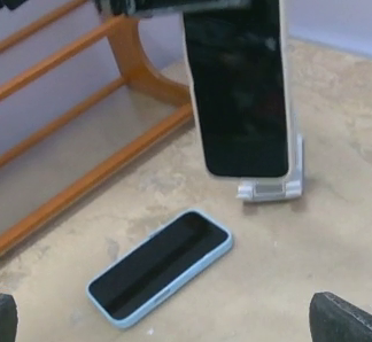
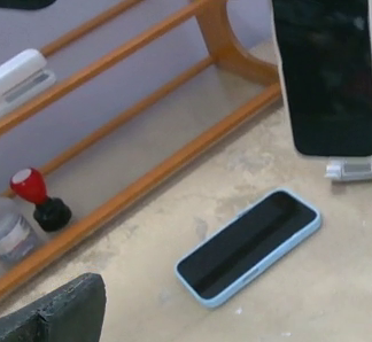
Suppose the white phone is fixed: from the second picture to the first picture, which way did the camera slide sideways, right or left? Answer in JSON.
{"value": "right"}
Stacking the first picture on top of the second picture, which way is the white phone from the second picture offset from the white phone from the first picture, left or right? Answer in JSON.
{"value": "right"}
